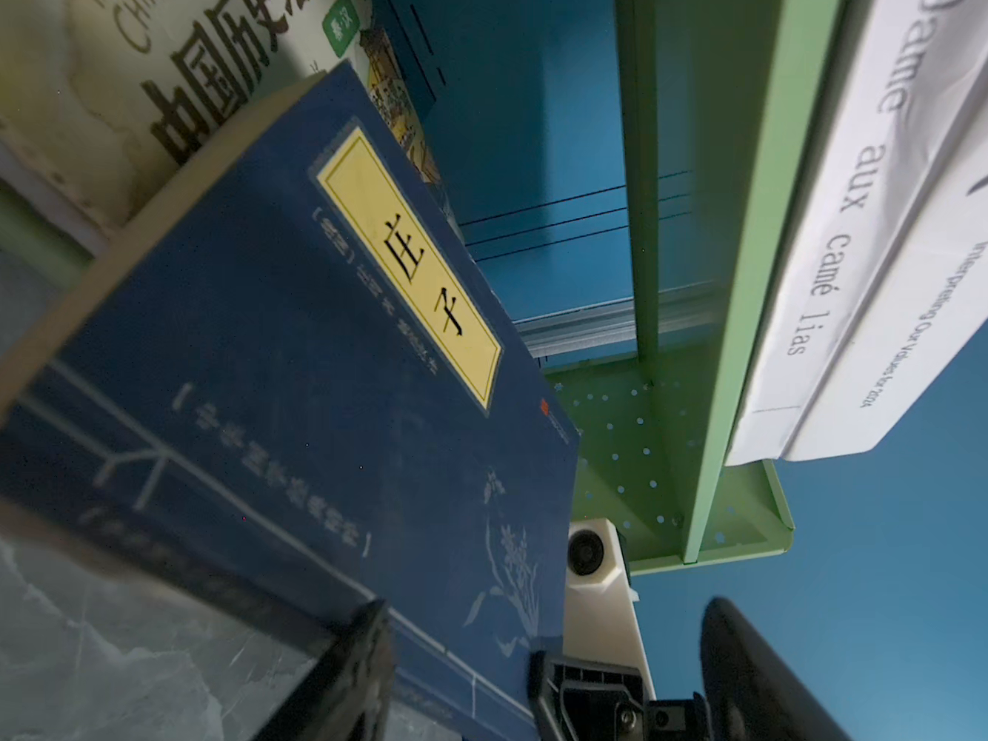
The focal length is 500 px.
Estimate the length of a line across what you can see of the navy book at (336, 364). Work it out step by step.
Physical size ≈ 12.3 cm
Edges: (226, 611), (420, 180)
Size in the image = sqrt((420 - 226)^2 + (611 - 180)^2) = 473 px
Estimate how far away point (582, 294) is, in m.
0.69
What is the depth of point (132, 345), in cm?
7.7
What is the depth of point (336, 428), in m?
0.11
